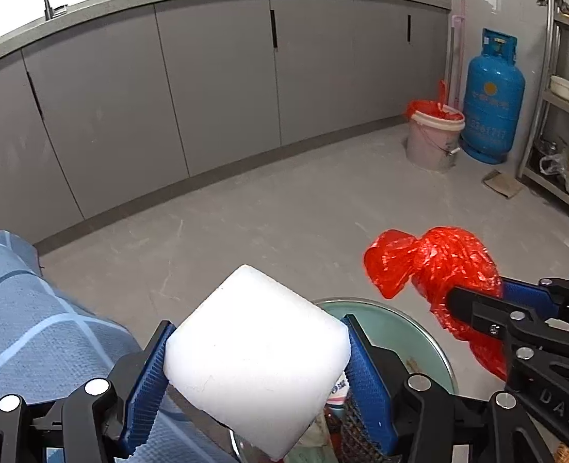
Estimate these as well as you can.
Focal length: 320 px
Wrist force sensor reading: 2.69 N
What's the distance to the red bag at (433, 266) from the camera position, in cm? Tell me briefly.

Approximately 15.6 cm.

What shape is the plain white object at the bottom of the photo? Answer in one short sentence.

It has a many-sided, faceted outline.

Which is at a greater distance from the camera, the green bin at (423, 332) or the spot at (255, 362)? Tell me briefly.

the green bin

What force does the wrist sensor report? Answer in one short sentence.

The wrist force sensor reads 2.69 N.

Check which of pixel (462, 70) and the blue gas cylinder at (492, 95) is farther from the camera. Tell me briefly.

pixel (462, 70)

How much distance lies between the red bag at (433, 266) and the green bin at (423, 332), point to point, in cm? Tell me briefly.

Close to 16.2 cm.

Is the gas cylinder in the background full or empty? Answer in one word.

Unknown

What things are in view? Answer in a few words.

Red plastic bag, round bin, white faceted object, blue gas cylinder, bucket, grey cabinets, shelf, blue fabric, black gripper parts.

